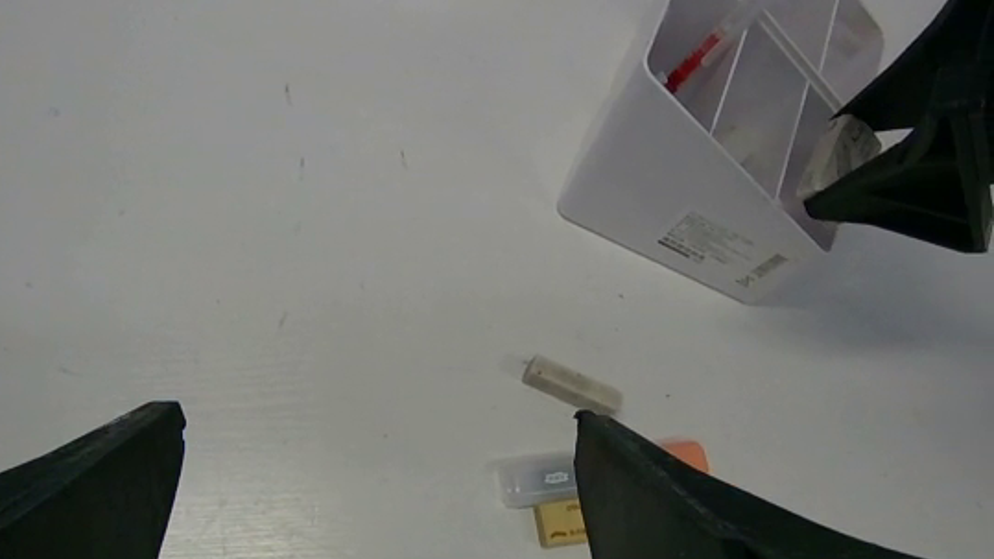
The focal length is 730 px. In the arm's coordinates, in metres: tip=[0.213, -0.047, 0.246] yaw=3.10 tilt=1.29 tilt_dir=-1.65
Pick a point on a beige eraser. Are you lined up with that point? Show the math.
Beige eraser: at (548, 377)
Going straight down, the gripper lands at: (323, 556)
Error right in the picture: about 0.118 m
Error up in the picture: about 0.097 m
Picture right, in the arm's axes = (cos(yaw), sin(yaw)) = (cos(3.10), sin(3.10)) = (-0.999, 0.042)
Picture up, in the arm's axes = (-sin(yaw), cos(yaw)) = (-0.042, -0.999)
Move = error right * picture right + error up * picture up = 0.118 * (-0.999, 0.042) + 0.097 * (-0.042, -0.999) = (-0.122, -0.092) m
New position = tip + move = (0.213, -0.047) + (-0.122, -0.092) = (0.091, -0.139) m
Distance to move = sqrt((-0.122)^2 + (-0.092)^2) = 0.153 m
Lined up (within 0.02 m)? 0.153 >= 0.02, so no
